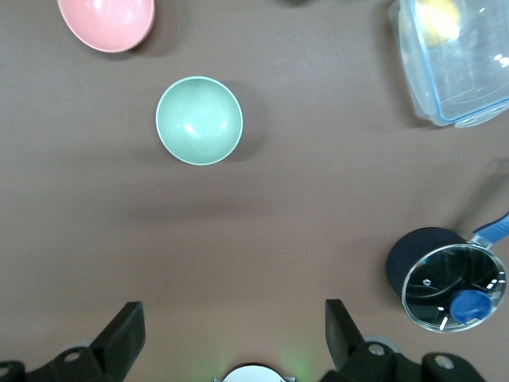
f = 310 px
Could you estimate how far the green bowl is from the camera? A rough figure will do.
518 millimeters
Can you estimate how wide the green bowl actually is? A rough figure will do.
139 millimeters
